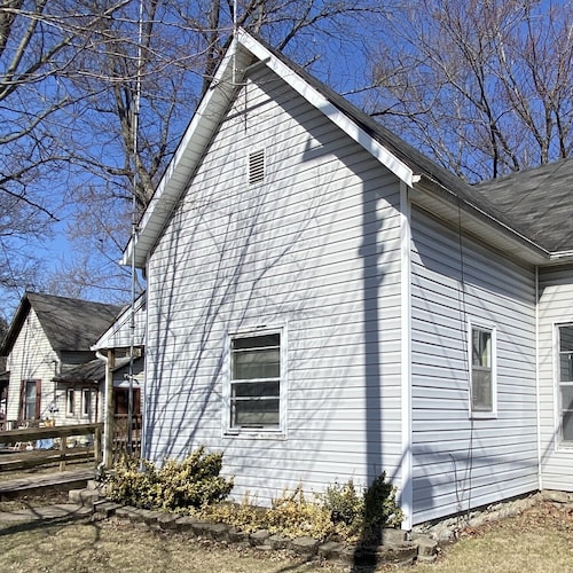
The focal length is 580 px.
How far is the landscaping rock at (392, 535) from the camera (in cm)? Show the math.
Endpoints: (381, 536), (407, 538)
True size: about 28.5 cm
Size in pixels = sqrt((407 - 381)^2 + (538 - 536)^2) = 26 px
Distance = focal length * true size / size in pixels = 580 * 28.5 / 26 = 635.8 cm
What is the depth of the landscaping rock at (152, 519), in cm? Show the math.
Endpoints: (140, 514), (161, 514)
True size: about 27.8 cm
Size in pixels = 161 - 140 = 21 px
Distance = focal length * true size / size in pixels = 580 * 27.8 / 21 = 767.8 cm
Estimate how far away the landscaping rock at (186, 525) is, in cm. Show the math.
Endpoints: (175, 522), (192, 526)
True size: about 22.9 cm
Size in pixels = sqrt((192 - 175)^2 + (526 - 522)^2) = 17 px
Distance = focal length * true size / size in pixels = 580 * 22.9 / 17 = 781.3 cm
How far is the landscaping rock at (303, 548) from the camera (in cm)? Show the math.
Endpoints: (289, 545), (319, 545)
True size: about 31.8 cm
Size in pixels = 319 - 289 = 30 px
Distance = focal length * true size / size in pixels = 580 * 31.8 / 30 = 614.8 cm
